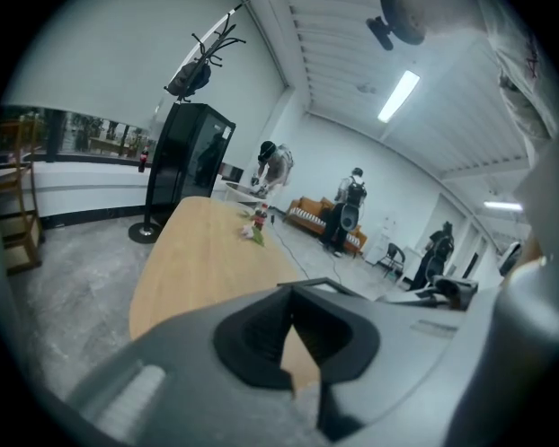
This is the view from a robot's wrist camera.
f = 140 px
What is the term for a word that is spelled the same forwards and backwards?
Such a word is called a palindrome.

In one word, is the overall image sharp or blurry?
Blurry

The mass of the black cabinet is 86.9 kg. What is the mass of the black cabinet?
The black cabinet has a mass of 86.9 kg.

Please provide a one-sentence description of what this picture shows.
A tilted wide-angle view from a gripper shows a room with a light wooden table, a black cabinet, a coat stand, an orange-brown sofa and several people wearing dark caps or backpacks.

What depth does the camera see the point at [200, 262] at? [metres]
0.36 m

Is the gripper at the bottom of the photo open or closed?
The gripper is open.

